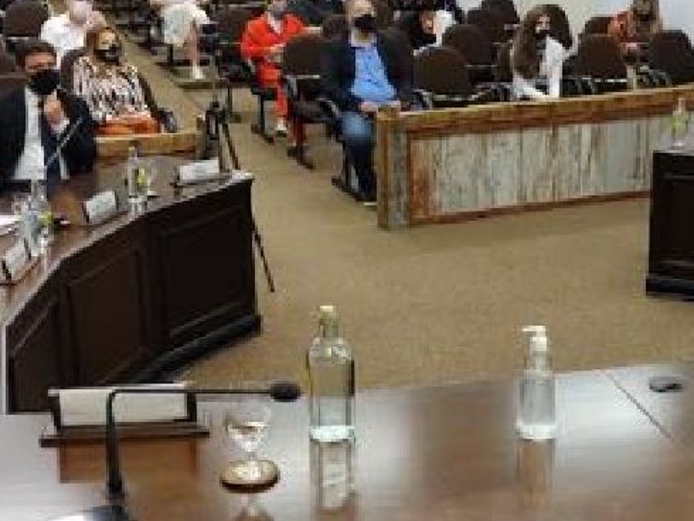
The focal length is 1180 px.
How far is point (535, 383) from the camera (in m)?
2.34
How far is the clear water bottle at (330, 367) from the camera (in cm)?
230.5
